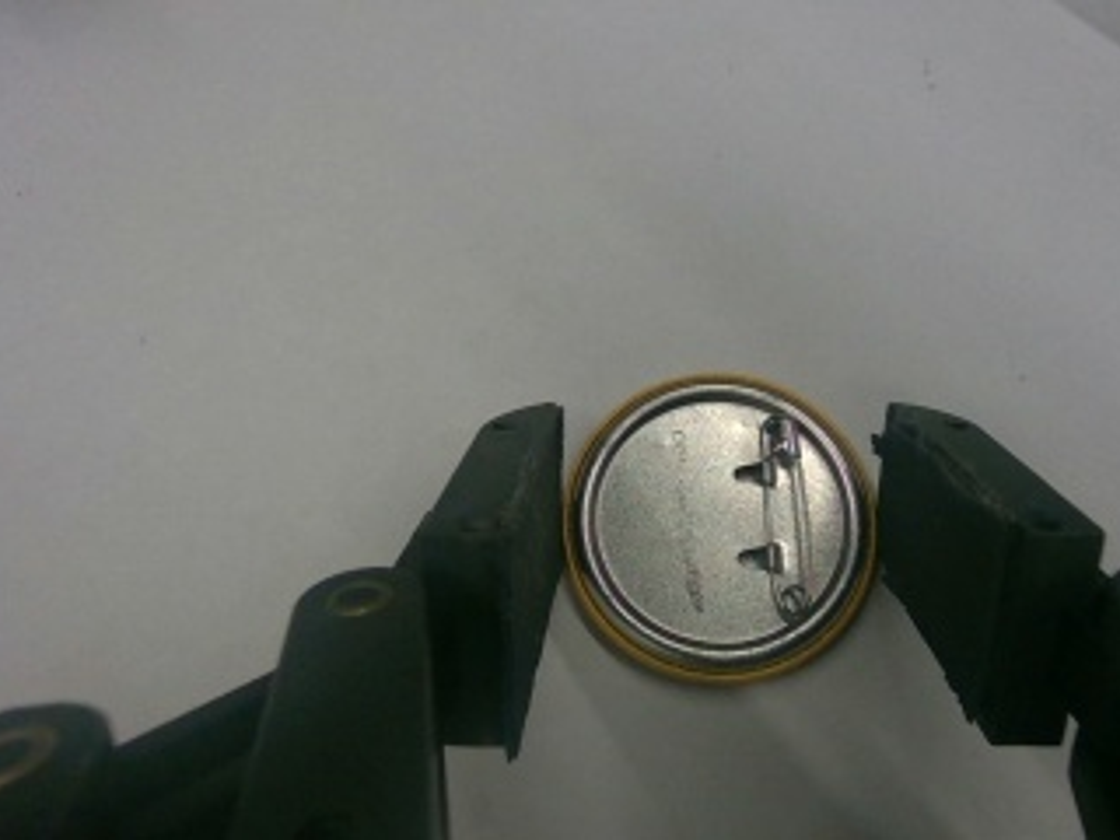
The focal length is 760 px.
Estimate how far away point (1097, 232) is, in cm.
12.7
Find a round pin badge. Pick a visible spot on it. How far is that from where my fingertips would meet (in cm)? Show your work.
Where the fingertips would meet: pixel (713, 463), depth: about 11.2 cm
Round pin badge: pixel (719, 498), depth: about 11.1 cm
Ahead = object depth - fingertip depth = 11.1 - 11.2 = -0.1 cm
Right of the fingertips: about 0.1 cm
Down from the fingertips: about 0.5 cm
Distance = sqrt(ahead^2 + right^2 + down^2) = sqrt((-0.1)^2 + 0.1^2 + 0.5^2) = 0.5 cm
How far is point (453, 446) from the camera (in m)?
0.116
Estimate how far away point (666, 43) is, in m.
0.143
